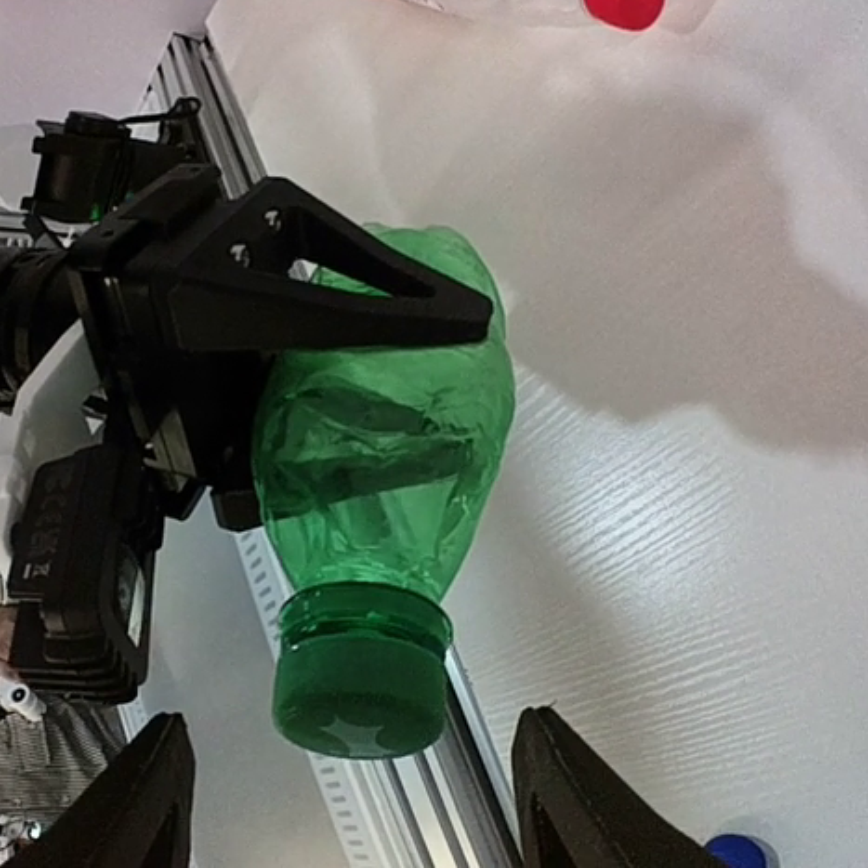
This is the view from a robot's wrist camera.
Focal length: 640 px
When the round red plastic cap at <629, 2> and the bottle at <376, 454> are compared, the object closer to the robot's fingertips is the bottle.
Toward the green cap at <361, 671>, the round red plastic cap at <629, 2> needs a camera-frame move of 10 cm to the left, 19 cm down and 9 cm back.
